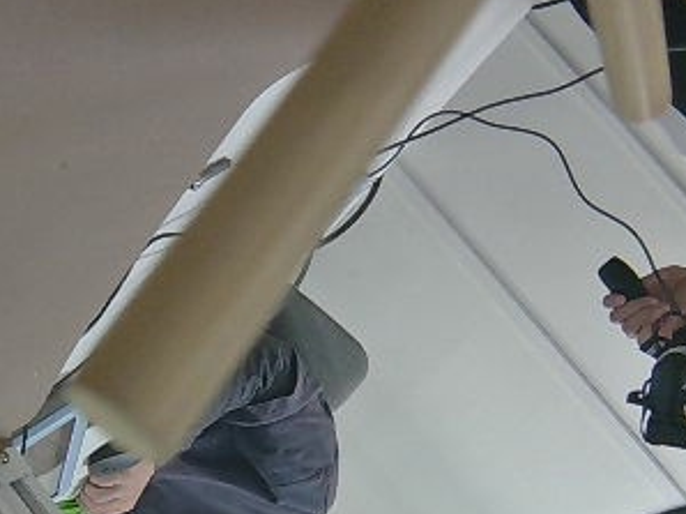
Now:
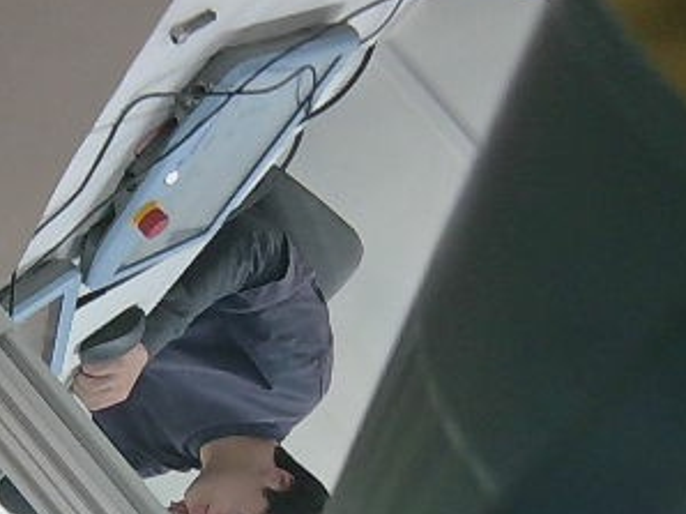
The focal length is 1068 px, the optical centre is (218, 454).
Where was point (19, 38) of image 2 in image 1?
[50, 228]
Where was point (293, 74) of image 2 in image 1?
hidden
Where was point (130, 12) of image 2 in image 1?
[154, 197]
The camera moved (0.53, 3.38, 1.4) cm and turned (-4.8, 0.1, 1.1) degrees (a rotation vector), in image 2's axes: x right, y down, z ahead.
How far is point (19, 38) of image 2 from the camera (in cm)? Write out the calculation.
Match in image 1: (50, 228)
Lens distortion: small
Without the rotation = (50, 228) rotated by (4.8, -0.1, -1.1) degrees = (39, 136)
Shift in y = 136 - 38 = 98 px
Pixels from centre = 136 - 454 = -318 px
Depth = (focal length * move down - pixels from centre * move ahead) / shift = (1068 * 3.38 - (-318) * 1.4) / 98 = (3609.84 - (-445.2)) / 98 = 4055.04 / 98 = 41.4 cm
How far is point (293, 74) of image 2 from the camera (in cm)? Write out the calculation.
Match in image 1: hidden, so can't triangulate
Depth by eye ≈ 94.5 cm
